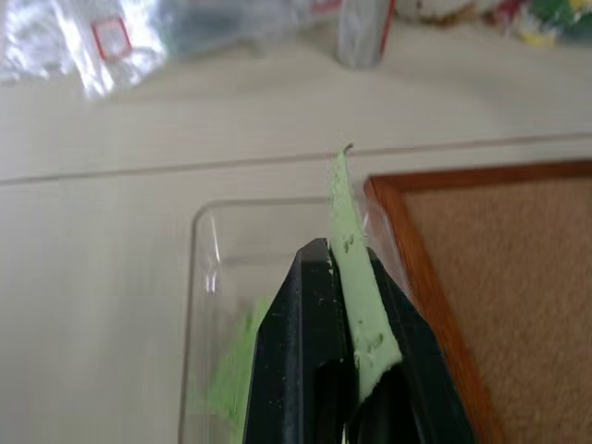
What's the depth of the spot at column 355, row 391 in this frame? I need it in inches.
Roughly 2.4 in
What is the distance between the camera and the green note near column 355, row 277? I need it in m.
Roughly 0.071 m
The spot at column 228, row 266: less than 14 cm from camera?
No
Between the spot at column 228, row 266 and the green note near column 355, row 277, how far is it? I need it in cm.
Roughly 16.2 cm
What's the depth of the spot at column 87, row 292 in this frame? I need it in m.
Roughly 0.214 m
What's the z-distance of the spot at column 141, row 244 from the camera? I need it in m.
Roughly 0.234 m
